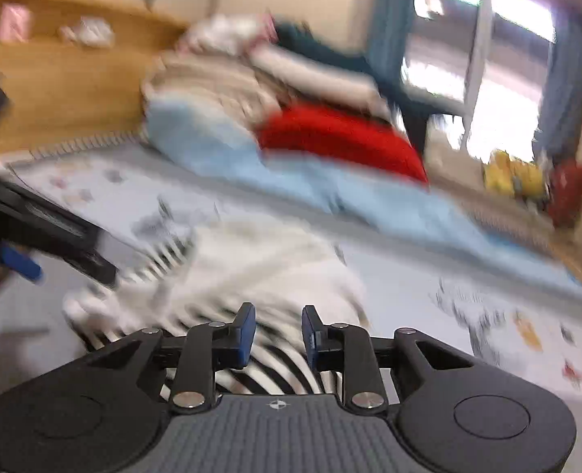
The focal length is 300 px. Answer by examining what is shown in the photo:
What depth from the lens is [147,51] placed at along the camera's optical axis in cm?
103.9

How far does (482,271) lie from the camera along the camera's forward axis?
2.068ft

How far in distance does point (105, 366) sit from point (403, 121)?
1.130 meters

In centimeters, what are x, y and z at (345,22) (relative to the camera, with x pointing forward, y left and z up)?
(123.8, -28.3, 104.8)

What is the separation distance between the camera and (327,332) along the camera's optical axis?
0.097 metres

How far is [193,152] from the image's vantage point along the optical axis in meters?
0.956

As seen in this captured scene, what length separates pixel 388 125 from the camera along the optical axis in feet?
3.043

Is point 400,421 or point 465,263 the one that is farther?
point 465,263

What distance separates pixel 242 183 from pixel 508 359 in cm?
76.7

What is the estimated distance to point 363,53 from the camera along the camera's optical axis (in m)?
1.014

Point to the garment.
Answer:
(265, 268)

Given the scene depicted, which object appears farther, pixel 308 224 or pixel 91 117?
pixel 91 117

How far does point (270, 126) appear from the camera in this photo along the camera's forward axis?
93.6 centimetres

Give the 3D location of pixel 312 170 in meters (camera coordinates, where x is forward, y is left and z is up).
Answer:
(0.890, -0.062, 0.192)

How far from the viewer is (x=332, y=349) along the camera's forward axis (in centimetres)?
8.7

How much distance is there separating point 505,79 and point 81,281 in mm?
2498

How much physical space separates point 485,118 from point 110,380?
7.738 ft

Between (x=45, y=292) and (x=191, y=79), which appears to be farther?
(x=191, y=79)

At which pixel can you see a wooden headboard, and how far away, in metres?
[58,78], 0.729 metres
